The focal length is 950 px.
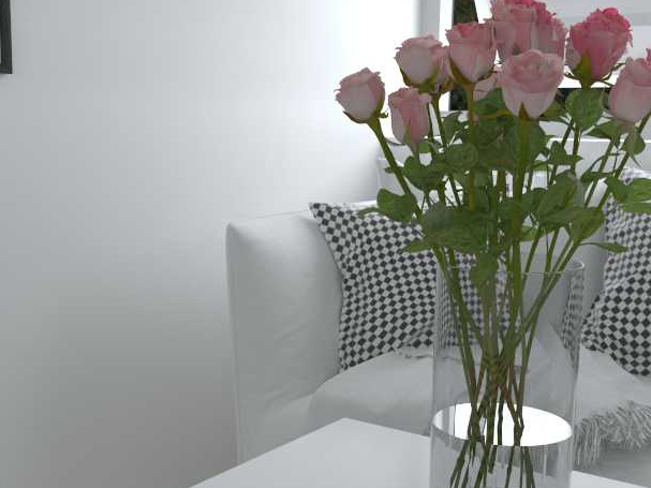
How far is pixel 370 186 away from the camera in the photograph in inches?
111

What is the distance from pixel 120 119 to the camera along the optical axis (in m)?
1.96

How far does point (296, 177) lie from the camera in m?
2.50

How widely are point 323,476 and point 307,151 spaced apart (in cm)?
140

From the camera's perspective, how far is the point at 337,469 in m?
1.28

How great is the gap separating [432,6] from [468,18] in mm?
4671

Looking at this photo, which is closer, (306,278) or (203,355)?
(306,278)

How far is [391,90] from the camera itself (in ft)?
9.41

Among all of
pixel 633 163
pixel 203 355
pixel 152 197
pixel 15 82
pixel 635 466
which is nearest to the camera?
pixel 635 466

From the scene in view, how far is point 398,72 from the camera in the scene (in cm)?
289

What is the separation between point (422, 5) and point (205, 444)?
151 cm

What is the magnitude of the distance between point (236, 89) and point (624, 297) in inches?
39.0

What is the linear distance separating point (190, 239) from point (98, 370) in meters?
0.38

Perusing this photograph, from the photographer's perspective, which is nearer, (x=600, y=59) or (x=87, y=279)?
(x=600, y=59)

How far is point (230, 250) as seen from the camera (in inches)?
76.5

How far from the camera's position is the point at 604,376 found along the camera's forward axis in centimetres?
181

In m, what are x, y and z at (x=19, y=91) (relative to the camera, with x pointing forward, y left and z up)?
(1.74, 0.57, 0.28)

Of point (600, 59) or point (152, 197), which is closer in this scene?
point (600, 59)

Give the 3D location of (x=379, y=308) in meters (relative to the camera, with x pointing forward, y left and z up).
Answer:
(2.05, -0.11, -0.14)

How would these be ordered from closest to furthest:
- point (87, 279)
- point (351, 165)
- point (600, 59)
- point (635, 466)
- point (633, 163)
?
point (600, 59), point (635, 466), point (87, 279), point (633, 163), point (351, 165)

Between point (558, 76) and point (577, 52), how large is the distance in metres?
0.22

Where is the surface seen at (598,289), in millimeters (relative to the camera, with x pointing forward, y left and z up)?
(2185, -612, -102)

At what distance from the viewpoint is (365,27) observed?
8.91 ft
